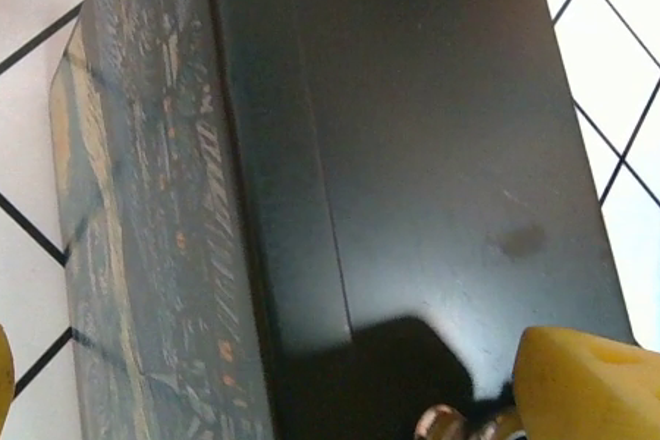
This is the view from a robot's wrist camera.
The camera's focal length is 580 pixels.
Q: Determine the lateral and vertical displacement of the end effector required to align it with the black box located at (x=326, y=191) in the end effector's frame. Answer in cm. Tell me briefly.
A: Move the gripper 1.0 cm right and 2.4 cm up.
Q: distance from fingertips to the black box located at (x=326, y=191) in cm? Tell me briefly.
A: Looks like 2.8 cm.
